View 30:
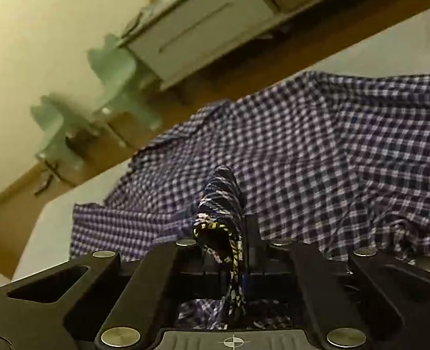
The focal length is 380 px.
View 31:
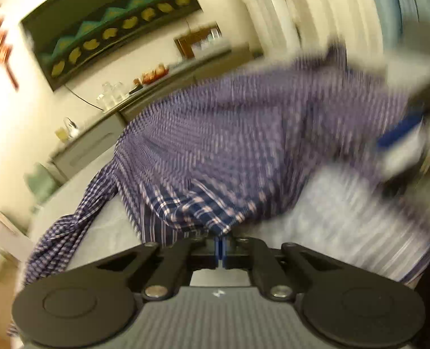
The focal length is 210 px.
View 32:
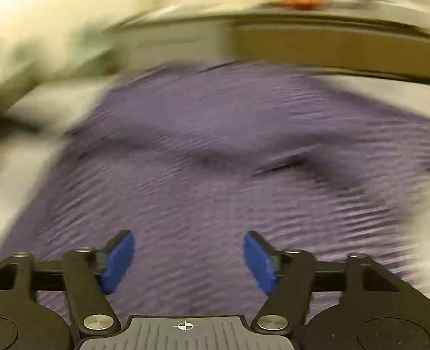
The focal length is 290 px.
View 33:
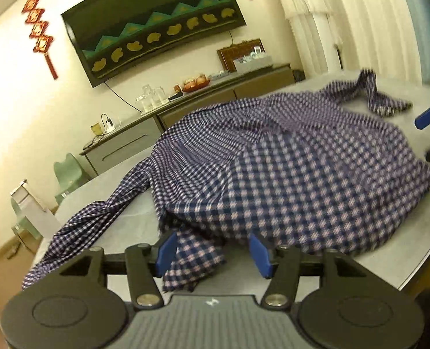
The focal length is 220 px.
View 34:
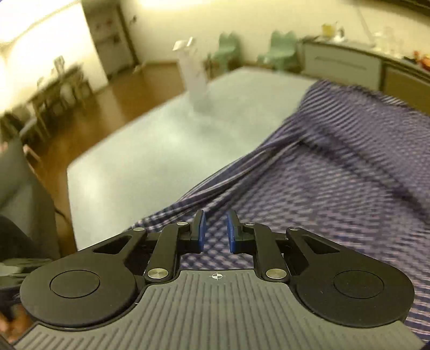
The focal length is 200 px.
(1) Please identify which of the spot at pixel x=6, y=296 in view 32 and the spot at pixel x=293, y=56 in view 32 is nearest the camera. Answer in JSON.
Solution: {"value": "spot at pixel x=6, y=296 in view 32"}
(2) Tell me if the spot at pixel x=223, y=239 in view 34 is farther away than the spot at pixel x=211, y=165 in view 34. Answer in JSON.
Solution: {"value": false}
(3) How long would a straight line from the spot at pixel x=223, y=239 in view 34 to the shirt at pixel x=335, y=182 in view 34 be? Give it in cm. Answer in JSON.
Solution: {"value_cm": 22.6}
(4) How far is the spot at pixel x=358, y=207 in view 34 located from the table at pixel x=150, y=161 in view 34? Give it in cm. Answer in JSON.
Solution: {"value_cm": 48.8}
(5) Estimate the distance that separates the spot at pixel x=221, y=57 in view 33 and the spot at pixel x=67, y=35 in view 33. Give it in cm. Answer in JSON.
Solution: {"value_cm": 135.9}
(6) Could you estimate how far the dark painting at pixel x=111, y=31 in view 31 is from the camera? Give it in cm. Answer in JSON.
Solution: {"value_cm": 118.4}
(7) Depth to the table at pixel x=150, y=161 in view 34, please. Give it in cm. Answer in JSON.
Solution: {"value_cm": 51.1}
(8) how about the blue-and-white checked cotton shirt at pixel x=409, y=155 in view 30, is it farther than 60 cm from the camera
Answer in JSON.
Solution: {"value": false}
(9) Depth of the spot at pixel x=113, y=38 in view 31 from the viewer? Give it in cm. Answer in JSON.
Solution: {"value_cm": 122.2}
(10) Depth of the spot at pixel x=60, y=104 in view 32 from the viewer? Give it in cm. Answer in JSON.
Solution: {"value_cm": 61.6}
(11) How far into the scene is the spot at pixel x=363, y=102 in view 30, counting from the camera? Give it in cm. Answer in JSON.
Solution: {"value_cm": 37.4}
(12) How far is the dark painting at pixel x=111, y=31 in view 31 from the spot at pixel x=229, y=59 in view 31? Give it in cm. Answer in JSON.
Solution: {"value_cm": 96.7}
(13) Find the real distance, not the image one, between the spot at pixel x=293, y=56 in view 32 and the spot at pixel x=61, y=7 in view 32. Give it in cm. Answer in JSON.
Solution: {"value_cm": 163.2}
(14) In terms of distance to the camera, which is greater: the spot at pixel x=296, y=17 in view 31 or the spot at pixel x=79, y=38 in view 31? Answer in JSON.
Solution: {"value": "spot at pixel x=296, y=17 in view 31"}
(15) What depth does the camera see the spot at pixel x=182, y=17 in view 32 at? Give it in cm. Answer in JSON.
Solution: {"value_cm": 133.0}
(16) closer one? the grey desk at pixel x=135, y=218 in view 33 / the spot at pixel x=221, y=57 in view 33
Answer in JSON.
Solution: {"value": "grey desk at pixel x=135, y=218 in view 33"}
